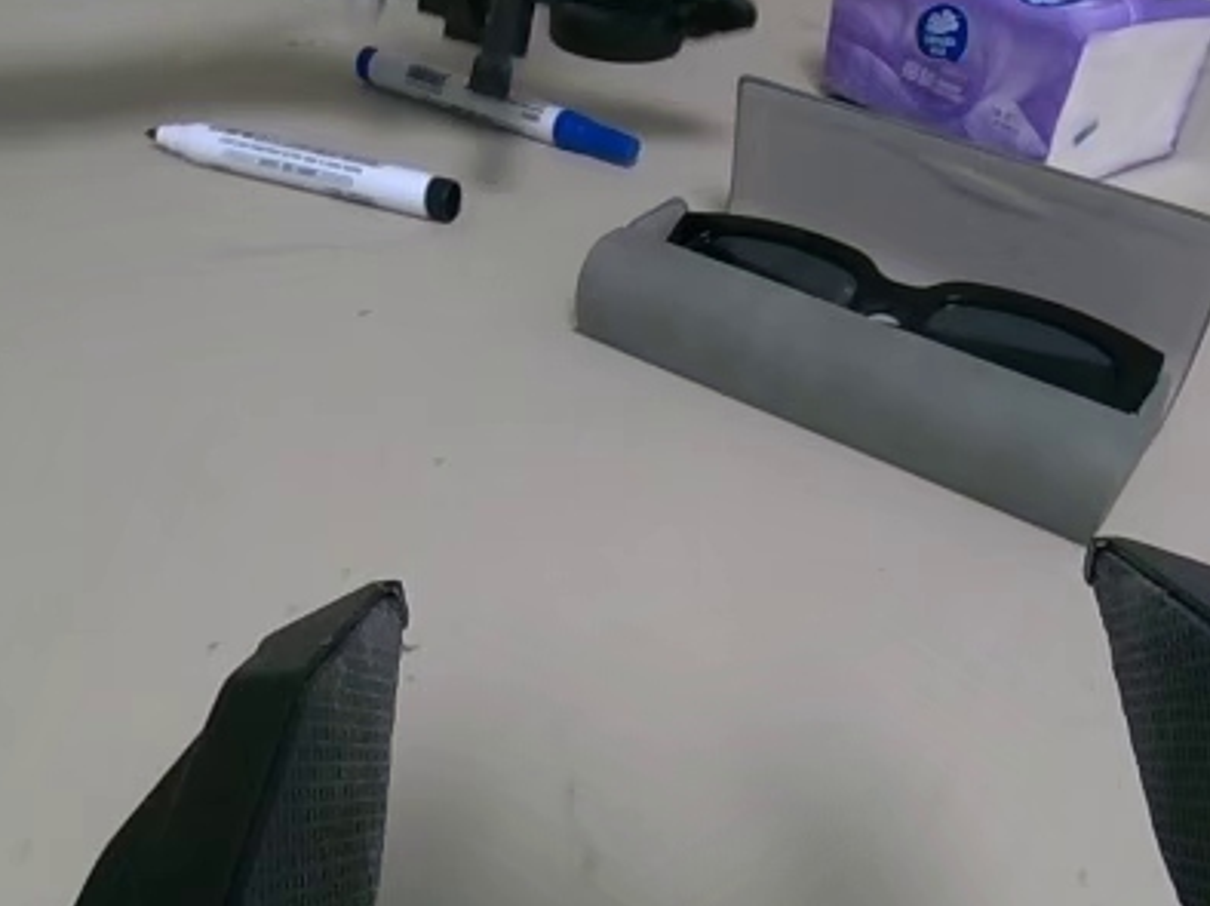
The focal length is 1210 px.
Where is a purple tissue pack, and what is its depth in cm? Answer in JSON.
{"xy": [1024, 53], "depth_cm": 43.0}
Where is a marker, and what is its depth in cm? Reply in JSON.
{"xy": [560, 127], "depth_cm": 44.3}
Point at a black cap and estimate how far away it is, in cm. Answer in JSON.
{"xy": [443, 191], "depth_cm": 39.0}
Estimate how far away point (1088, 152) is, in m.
0.452
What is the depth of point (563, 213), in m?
0.407
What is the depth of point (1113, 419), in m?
0.283
